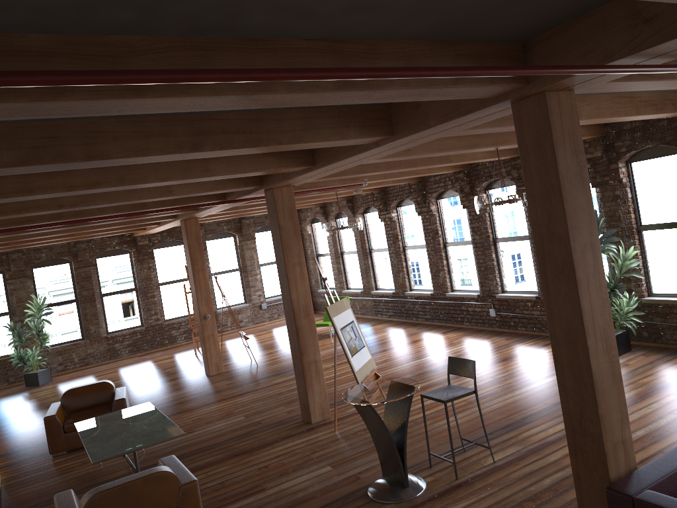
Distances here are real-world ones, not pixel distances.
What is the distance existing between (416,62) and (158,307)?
45.5 ft

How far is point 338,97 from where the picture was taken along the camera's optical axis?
3.10 meters

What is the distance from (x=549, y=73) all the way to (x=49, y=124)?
9.60 ft

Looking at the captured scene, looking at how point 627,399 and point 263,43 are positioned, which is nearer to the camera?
point 263,43

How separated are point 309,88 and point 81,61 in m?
1.03

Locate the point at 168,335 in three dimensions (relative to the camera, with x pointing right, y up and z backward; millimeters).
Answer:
(-4577, -2923, -15746)

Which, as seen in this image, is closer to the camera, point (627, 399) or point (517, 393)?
point (627, 399)

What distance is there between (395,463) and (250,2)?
4.27 m

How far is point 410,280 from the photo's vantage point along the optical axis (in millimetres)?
13644

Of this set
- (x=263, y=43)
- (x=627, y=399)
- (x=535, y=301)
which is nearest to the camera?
(x=263, y=43)

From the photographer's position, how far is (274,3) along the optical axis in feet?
7.84

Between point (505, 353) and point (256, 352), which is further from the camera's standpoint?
point (256, 352)

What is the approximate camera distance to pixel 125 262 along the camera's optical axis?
15543 millimetres

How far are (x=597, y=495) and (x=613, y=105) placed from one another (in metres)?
4.23

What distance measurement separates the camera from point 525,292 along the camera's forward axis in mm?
10640

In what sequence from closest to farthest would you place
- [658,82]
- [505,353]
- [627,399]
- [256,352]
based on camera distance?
[658,82] < [627,399] < [505,353] < [256,352]

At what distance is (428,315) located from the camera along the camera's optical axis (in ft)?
42.6

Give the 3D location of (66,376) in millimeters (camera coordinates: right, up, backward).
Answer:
(-6513, -3568, -14022)

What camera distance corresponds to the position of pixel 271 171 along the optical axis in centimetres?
603

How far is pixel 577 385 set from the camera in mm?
3813

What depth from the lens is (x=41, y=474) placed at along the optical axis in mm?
7337

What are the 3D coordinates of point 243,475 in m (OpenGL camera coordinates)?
(-1.01, -2.65, -6.24)

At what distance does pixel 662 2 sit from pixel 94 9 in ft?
8.57
